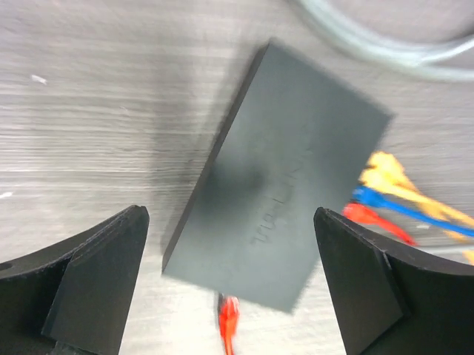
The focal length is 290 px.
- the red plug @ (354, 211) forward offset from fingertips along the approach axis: 3 cm
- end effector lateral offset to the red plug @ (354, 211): 9 cm right
